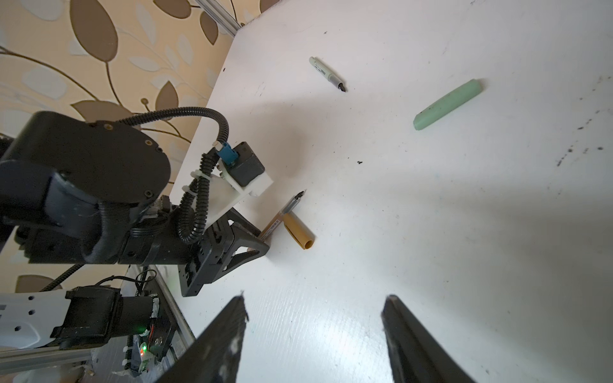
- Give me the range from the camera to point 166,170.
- 18.3 centimetres
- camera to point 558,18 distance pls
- 17.3 centimetres
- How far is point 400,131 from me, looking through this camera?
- 23.0 centimetres
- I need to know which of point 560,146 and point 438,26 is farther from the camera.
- point 438,26
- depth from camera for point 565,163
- 14.5 centimetres
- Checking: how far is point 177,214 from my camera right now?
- 22.9 centimetres
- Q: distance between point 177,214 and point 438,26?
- 34.7 centimetres
